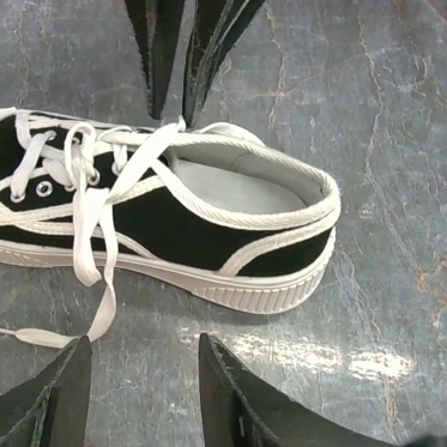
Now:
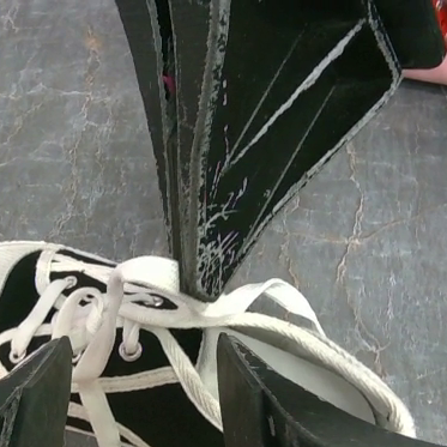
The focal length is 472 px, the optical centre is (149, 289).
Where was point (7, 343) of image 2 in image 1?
[6, 188]
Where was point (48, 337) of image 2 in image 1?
[43, 176]
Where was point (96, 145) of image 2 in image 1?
[39, 24]
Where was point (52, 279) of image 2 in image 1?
[33, 135]
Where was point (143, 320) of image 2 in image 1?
[129, 142]
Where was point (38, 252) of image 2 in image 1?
[13, 116]
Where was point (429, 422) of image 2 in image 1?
[347, 226]
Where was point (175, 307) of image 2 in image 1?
[152, 132]
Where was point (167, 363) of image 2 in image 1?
[153, 173]
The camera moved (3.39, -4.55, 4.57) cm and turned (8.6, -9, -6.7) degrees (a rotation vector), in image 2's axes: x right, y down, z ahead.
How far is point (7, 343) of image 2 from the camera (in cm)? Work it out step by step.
In image 1: (6, 188)
Lens distortion: small
Corrected for the turn = (6, 188) rotated by (-8.6, 9, 6.7) degrees = (94, 251)
Shift in y = 251 − 343 = -92 px
Pixels from centre = 251 − 289 = -38 px
Depth = (focal length × move down − pixels from centre × move ahead) ÷ shift = (472 × (-4.55) − (-38) × 4.57) ÷ (-92) = (-2147.6 − (-173.66)) ÷ (-92) = -1973.94 ÷ (-92) = 21.5 cm
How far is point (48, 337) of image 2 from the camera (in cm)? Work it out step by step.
In image 1: (43, 176)
Lens distortion: small
Corrected for the turn = (43, 176) rotated by (-8.6, 9, 6.7) degrees = (130, 244)
Shift in y = 244 − 337 = -93 px
Pixels from centre = 244 − 289 = -45 px
Depth = (focal length × move down − pixels from centre × move ahead) ÷ shift = (472 × (-4.55) − (-45) × 4.57) ÷ (-93) = (-2147.6 − (-205.65)) ÷ (-93) = -1941.95 ÷ (-93) = 20.9 cm
